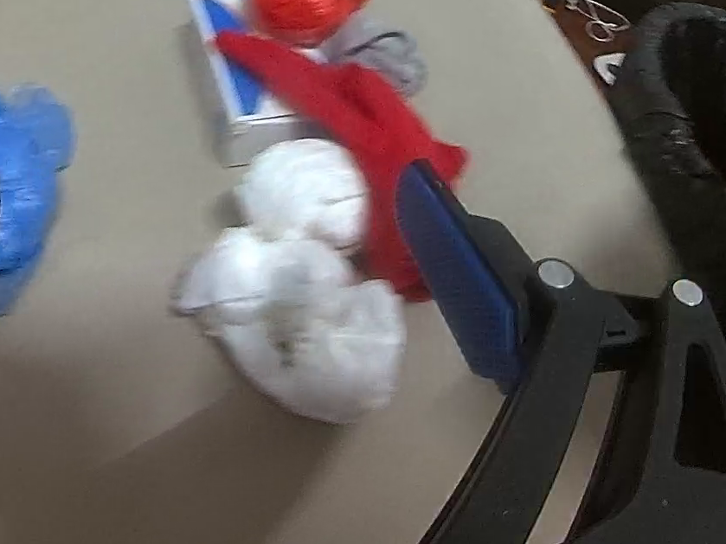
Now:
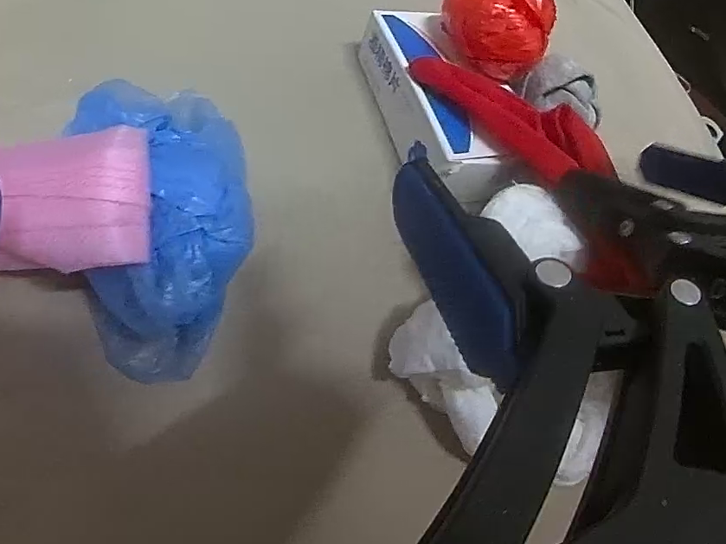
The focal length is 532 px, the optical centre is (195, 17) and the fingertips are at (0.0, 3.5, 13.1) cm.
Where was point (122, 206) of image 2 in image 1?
out of view
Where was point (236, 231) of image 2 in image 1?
[34, 191]
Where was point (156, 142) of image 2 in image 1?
out of view
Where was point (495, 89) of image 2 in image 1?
[290, 54]
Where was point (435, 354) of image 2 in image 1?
[205, 290]
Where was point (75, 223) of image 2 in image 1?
out of view
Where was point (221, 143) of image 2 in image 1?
[42, 123]
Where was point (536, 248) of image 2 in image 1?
[296, 198]
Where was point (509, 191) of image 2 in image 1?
[282, 145]
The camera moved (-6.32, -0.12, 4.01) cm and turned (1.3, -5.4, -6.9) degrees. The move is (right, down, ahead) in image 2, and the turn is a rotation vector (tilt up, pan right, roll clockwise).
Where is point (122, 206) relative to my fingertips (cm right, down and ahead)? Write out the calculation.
Match in image 1: out of view, so can't triangulate
Depth by eye ≈ 13.5 cm
Right of the camera ≈ -2.0 cm
Down from the camera ≈ 5.1 cm
Offset = (right, down, depth) − fingertips = (-2.0, 5.1, 13.5) − (0.0, 3.5, 13.1) = (-2.0, 1.6, 0.4) cm
Between the fingers? maybe
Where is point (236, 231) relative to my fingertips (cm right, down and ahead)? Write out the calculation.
Match in image 1: (34, 191)
Lens distortion: too large to triangulate
Depth by eye ≈ 15.2 cm
Right of the camera ≈ 1.2 cm
Down from the camera ≈ 6.5 cm
Offset = (right, down, depth) − fingertips = (1.2, 6.5, 15.2) − (0.0, 3.5, 13.1) = (1.2, 3.0, 2.1) cm
Between the fingers? no
